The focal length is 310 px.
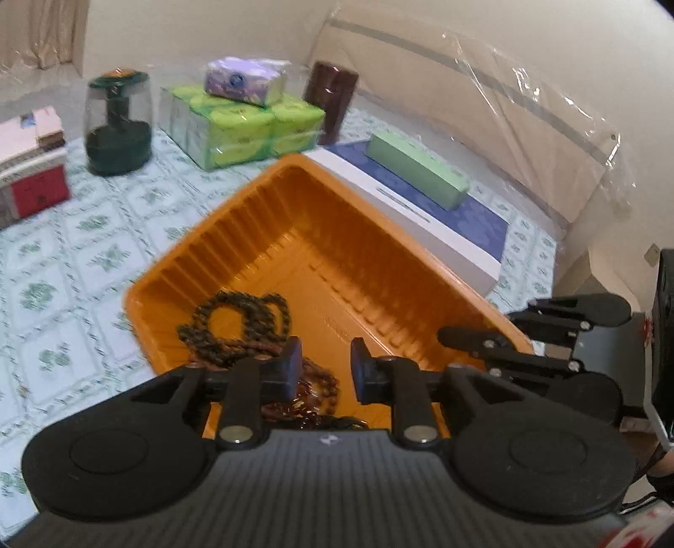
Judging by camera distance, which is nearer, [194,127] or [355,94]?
[194,127]

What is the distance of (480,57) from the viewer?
98.2 centimetres

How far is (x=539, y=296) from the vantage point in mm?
515

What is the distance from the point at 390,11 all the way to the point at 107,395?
1715mm

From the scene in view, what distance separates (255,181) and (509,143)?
1.18 metres

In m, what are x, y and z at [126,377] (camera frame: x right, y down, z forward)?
(-0.172, 0.093, 0.215)

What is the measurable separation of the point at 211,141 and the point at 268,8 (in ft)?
3.97

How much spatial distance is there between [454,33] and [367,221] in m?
1.36

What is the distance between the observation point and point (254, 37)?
3.783ft

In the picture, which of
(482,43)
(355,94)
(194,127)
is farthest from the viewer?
(355,94)

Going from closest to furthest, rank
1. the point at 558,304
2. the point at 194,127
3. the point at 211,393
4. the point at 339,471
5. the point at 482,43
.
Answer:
the point at 339,471
the point at 211,393
the point at 558,304
the point at 194,127
the point at 482,43

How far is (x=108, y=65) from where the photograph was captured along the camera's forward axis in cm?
77.0

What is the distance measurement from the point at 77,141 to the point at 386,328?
2.091 feet

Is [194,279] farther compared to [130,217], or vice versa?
[130,217]

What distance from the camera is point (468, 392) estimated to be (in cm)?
7.5

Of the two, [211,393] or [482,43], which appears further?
[482,43]

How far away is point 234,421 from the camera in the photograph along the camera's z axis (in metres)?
0.06

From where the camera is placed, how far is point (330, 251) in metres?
0.28

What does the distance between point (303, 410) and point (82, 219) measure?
35.9 cm

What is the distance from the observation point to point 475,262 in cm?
39.4

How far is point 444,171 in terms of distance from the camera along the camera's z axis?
508 mm

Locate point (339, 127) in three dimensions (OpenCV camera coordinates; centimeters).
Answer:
(2.4, -32.9, 68.6)

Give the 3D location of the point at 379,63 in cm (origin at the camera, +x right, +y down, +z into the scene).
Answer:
(24.2, -98.4, 127.0)
